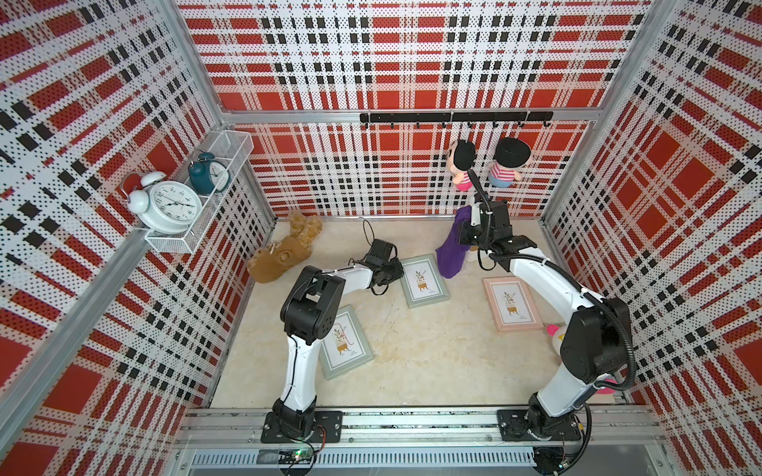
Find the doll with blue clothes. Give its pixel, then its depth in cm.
(510, 153), 93.9 cm
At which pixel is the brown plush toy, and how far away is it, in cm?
(267, 262), 98.8 cm
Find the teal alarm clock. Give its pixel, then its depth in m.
(208, 175), 0.721 m
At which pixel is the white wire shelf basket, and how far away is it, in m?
(233, 148), 0.921 m
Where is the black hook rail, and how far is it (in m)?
(519, 117), 0.901 m
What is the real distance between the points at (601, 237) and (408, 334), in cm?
70.7
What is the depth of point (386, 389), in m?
0.816
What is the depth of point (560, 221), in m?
1.199
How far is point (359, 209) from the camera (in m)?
1.278
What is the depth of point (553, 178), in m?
1.136
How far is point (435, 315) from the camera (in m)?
0.958
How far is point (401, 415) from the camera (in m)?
0.781
